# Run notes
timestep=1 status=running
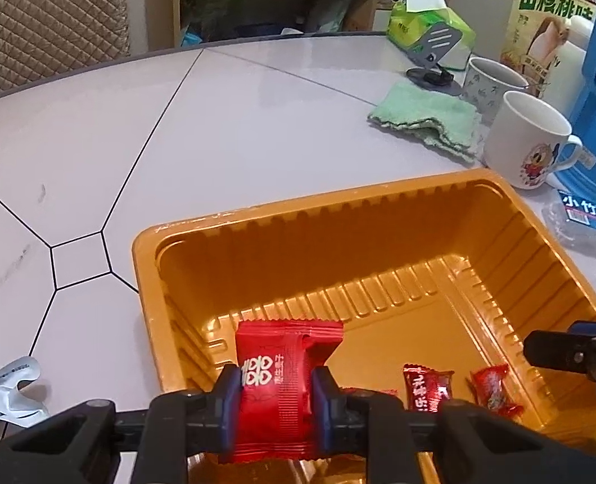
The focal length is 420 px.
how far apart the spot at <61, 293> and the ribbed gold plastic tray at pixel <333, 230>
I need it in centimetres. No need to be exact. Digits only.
20

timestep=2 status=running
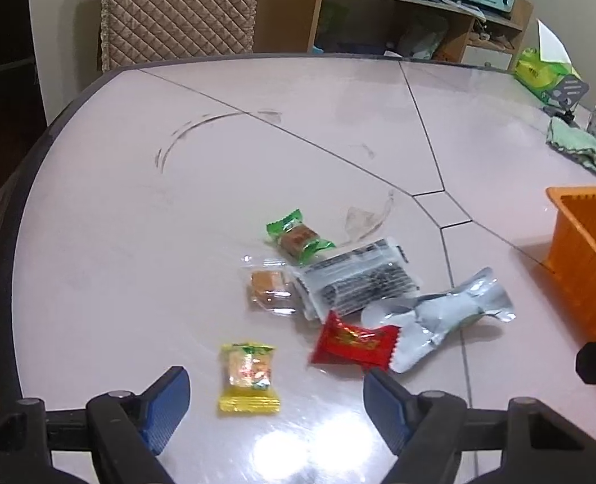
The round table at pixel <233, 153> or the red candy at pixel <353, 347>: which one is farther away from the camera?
round table

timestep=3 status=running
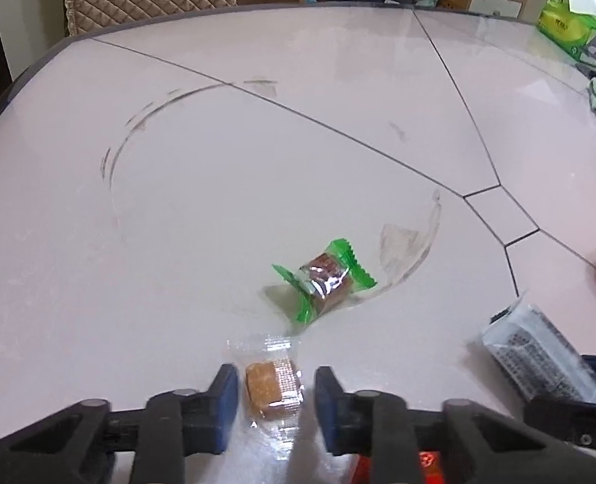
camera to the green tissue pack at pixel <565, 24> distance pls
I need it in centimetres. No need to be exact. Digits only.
58

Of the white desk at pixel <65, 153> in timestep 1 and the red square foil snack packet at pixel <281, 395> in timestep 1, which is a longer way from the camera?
white desk

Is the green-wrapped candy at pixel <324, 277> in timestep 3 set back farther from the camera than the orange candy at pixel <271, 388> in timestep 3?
yes

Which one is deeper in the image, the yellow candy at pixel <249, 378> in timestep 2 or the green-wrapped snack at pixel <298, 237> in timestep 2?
green-wrapped snack

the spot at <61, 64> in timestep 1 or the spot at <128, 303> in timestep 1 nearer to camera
spot at <128, 303> in timestep 1

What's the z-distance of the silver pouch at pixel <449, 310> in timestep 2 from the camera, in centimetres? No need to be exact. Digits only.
26

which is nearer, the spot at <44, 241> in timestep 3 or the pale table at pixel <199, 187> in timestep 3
spot at <44, 241> in timestep 3

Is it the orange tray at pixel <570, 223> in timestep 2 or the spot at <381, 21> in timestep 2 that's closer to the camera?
orange tray at pixel <570, 223> in timestep 2

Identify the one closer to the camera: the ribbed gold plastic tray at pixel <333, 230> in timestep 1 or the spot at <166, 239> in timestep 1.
spot at <166, 239> in timestep 1

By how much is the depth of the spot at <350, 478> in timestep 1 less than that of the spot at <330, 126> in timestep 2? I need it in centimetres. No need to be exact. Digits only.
25

